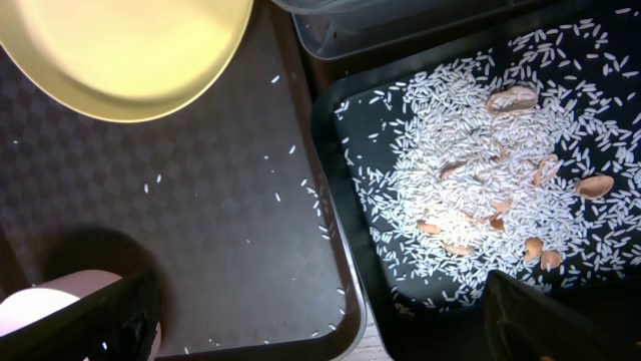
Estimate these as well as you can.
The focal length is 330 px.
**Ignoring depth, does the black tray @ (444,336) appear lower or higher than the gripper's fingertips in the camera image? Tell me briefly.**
The black tray @ (444,336) is lower in the camera image.

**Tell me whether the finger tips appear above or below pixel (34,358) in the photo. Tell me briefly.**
The finger tips appear above pixel (34,358) in the photo.

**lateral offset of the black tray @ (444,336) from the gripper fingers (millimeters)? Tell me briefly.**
The lateral move that lines the hand up with the black tray @ (444,336) is 87mm right.

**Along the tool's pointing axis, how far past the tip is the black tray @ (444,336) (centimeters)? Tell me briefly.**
To be level with the black tray @ (444,336), the gripper must still advance 8.7cm.

